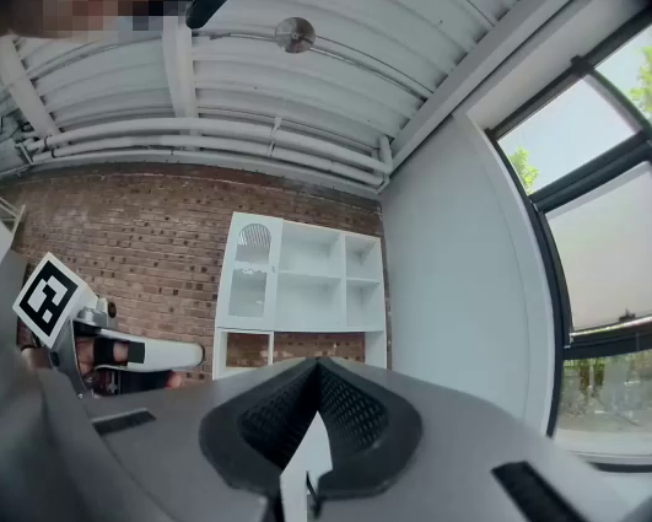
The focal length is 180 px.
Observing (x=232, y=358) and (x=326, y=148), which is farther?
(x=326, y=148)

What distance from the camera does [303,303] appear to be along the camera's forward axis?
1.208 meters

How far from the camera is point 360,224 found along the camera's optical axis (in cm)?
170.9

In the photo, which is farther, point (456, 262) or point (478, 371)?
point (456, 262)

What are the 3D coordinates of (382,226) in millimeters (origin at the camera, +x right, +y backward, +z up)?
(561, -1795, 344)

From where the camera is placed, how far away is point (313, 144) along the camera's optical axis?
1213mm

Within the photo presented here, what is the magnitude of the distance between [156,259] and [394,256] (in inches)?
73.61

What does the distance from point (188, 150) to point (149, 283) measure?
3.540 feet

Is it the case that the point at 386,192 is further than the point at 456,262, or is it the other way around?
the point at 386,192

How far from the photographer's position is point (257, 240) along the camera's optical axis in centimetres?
100.1

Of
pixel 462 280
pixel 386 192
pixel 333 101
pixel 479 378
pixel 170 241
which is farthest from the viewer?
pixel 386 192

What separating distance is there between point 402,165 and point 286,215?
118.1cm

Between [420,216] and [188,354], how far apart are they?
1.549 metres

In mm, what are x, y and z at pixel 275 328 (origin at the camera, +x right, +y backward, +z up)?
(-258, -897, -346)

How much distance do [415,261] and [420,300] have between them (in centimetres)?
30.2

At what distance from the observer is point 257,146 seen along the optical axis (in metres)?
1.228

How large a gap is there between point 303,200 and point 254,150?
57.2cm

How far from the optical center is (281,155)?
1295mm

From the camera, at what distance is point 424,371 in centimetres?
106.8

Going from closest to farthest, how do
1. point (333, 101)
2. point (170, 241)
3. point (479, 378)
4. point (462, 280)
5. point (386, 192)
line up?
point (479, 378), point (462, 280), point (170, 241), point (333, 101), point (386, 192)

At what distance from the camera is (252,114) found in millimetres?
1299

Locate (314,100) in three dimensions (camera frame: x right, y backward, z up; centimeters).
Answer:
(-8.1, -122.1, 128.6)

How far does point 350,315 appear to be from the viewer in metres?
1.304
